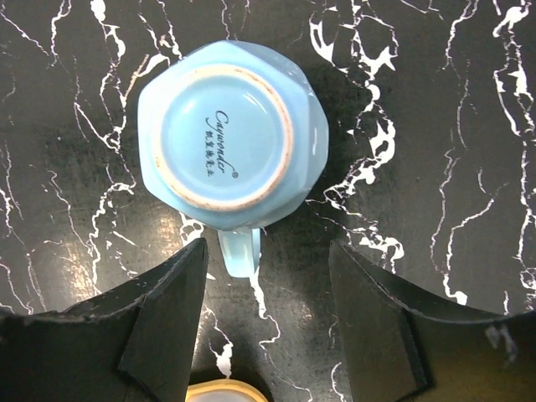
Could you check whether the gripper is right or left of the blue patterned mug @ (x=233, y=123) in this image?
Right
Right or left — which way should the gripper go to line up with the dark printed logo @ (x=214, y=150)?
Left
